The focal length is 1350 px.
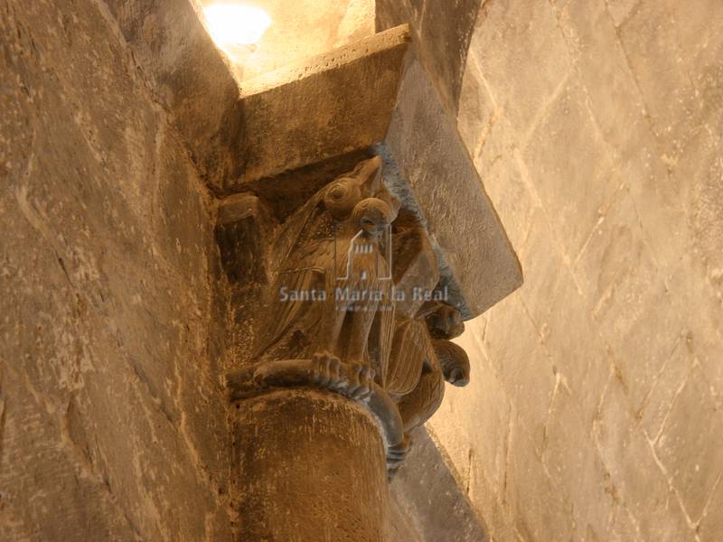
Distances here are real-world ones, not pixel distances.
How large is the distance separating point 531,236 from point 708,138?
101cm

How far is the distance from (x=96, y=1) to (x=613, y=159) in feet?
7.52

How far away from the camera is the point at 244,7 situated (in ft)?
9.56

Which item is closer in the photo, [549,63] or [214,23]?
[214,23]

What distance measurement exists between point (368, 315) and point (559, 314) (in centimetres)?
172

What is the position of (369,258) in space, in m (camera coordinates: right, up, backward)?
(0.01, 0.02, -2.48)

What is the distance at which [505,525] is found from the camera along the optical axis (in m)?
3.60

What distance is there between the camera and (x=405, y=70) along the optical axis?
102 inches

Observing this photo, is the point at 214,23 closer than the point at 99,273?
No

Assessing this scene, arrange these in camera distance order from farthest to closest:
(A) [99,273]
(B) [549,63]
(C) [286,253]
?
(B) [549,63]
(C) [286,253]
(A) [99,273]

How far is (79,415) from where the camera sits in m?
1.94

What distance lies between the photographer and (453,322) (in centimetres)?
288

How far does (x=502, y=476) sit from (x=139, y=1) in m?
1.75

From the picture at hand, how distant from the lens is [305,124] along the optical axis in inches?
104

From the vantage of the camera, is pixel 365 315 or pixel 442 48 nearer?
pixel 365 315

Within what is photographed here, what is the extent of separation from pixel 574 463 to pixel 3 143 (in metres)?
2.47

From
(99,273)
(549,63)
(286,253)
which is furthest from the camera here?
(549,63)

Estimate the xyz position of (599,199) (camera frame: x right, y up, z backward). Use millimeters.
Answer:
(752, 227, -4261)

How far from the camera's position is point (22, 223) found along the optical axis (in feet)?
6.43

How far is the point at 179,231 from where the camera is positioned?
8.06 ft

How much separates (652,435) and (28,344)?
2975 mm

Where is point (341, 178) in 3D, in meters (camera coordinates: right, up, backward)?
(-0.04, 0.17, -2.55)

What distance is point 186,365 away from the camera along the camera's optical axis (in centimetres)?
232
